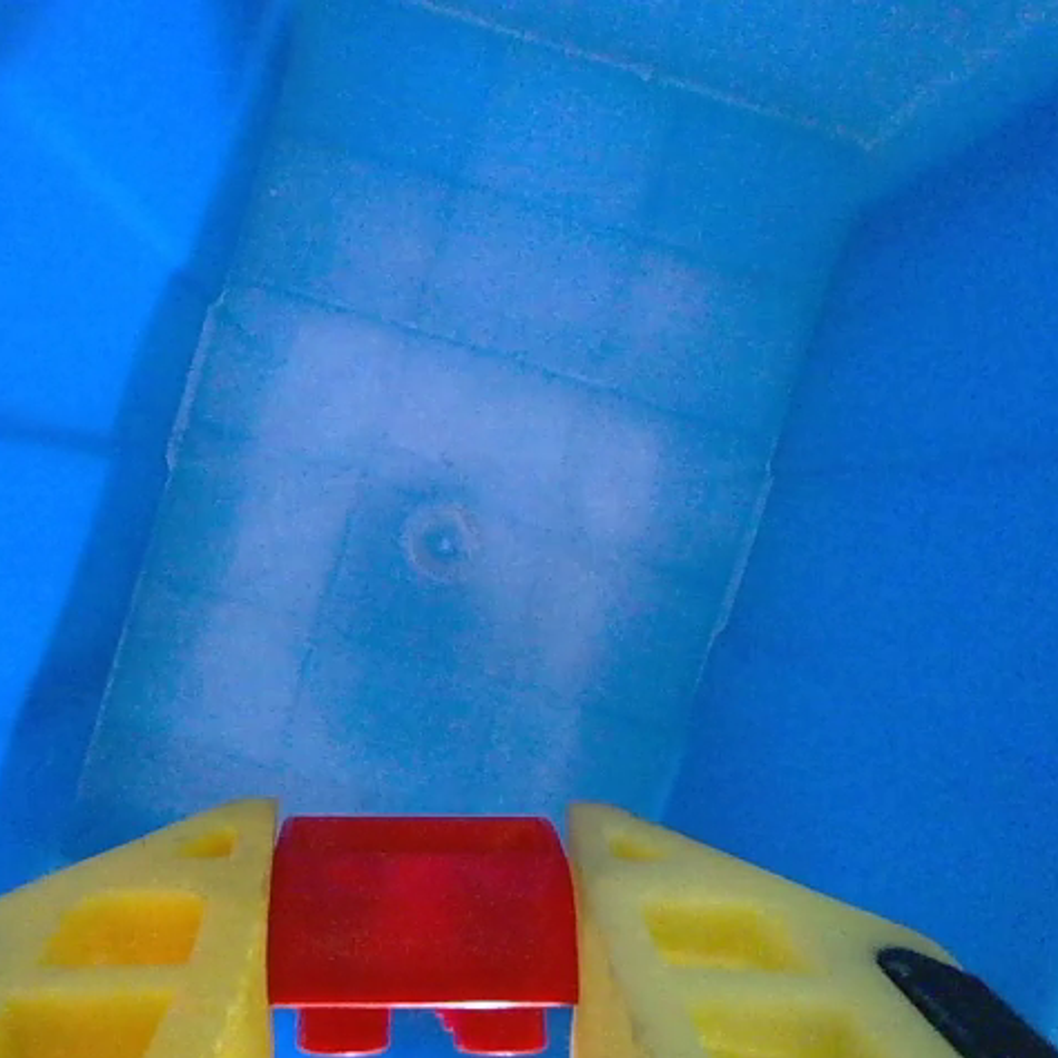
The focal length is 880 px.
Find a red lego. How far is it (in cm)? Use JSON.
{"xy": [445, 916], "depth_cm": 7.5}
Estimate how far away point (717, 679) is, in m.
0.188
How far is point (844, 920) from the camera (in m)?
0.067
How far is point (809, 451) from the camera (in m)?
0.178
